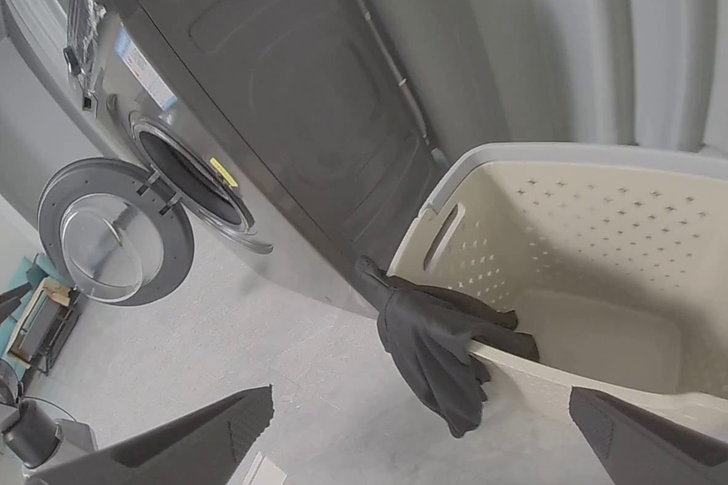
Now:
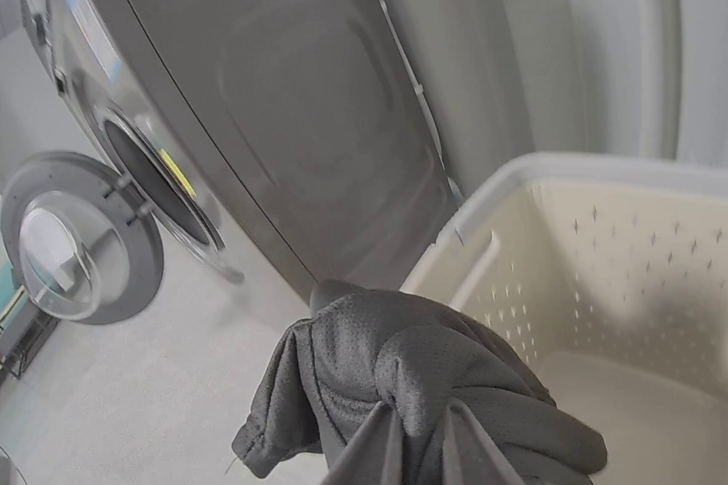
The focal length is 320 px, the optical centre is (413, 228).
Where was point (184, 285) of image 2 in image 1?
[206, 261]
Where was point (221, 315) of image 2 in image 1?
[243, 282]
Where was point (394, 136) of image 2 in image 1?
[385, 125]
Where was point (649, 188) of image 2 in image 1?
[568, 164]
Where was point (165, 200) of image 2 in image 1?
[193, 189]
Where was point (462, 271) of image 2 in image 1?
[438, 232]
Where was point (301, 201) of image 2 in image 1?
[319, 185]
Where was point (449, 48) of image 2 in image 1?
[427, 40]
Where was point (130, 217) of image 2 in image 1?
[162, 207]
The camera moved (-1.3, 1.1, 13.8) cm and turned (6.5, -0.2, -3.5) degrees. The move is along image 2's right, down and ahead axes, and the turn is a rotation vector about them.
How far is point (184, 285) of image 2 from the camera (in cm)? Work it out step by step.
Same point in image 1: (206, 261)
Lens distortion: too large to triangulate
Depth by eye ≈ 117.9 cm
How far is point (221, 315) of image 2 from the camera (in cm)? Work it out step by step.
Same point in image 1: (243, 282)
Lens distortion: too large to triangulate
Depth by eye ≈ 93.7 cm
